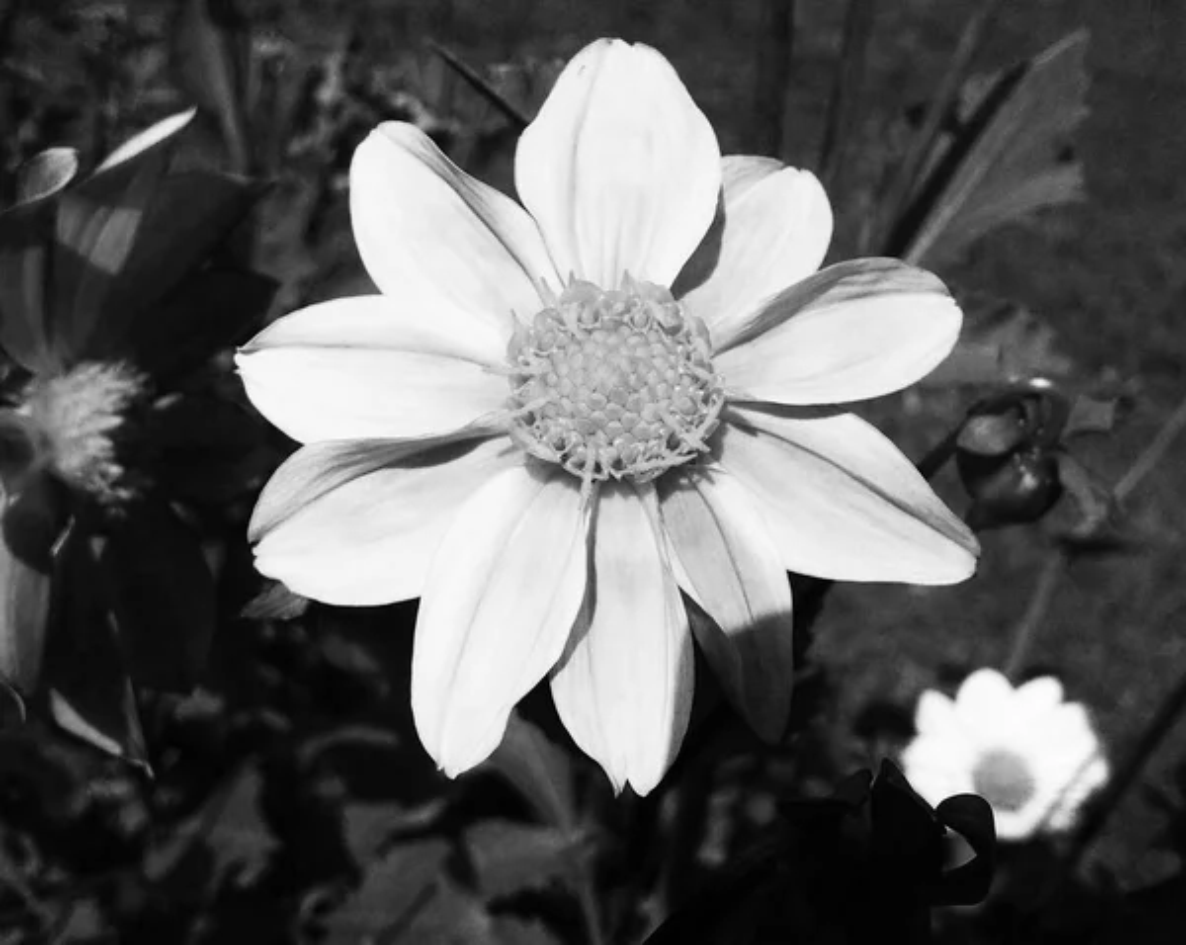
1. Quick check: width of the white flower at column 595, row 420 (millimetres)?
Around 72 millimetres.
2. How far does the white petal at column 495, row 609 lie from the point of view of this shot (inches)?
Around 8.4 inches.
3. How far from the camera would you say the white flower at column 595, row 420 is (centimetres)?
Around 22.2 centimetres.
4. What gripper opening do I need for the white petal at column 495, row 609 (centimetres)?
Around 1.4 centimetres.
